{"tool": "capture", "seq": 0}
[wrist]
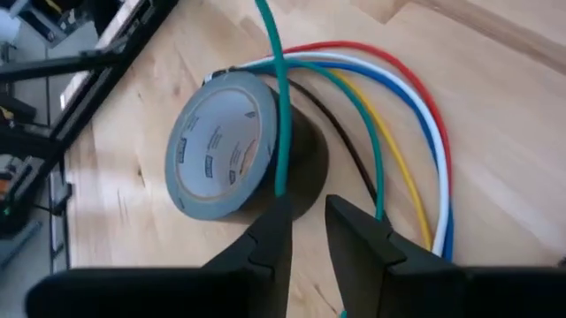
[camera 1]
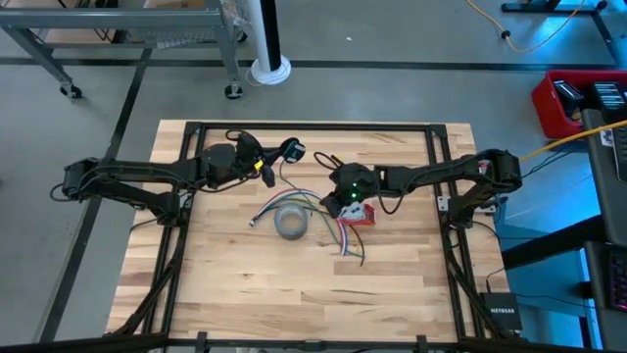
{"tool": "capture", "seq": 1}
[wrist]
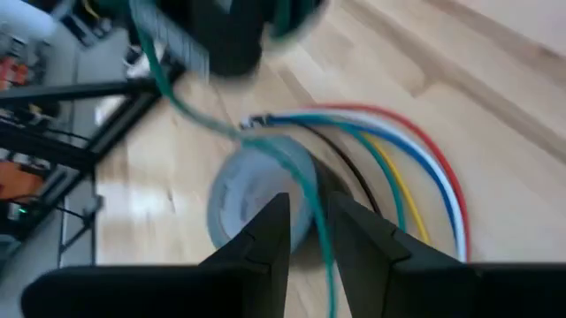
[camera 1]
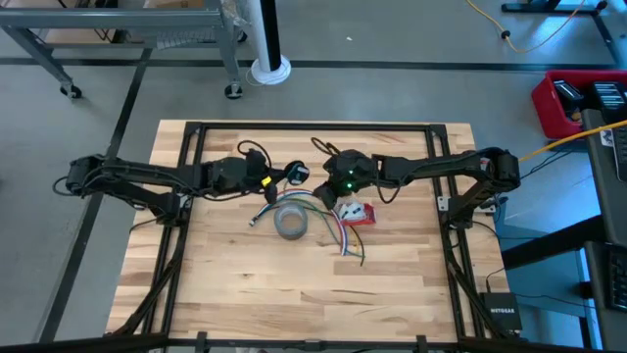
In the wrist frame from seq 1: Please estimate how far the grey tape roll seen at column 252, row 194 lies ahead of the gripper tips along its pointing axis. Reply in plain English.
14.5 cm forward.
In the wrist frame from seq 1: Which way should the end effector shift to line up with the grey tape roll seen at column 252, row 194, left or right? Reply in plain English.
Left, as far as I can tell.
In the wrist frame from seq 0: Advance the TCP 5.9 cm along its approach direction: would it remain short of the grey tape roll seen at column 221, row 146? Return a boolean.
True
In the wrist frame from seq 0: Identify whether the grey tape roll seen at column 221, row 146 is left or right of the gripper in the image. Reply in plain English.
For the grey tape roll seen at column 221, row 146, it's left.
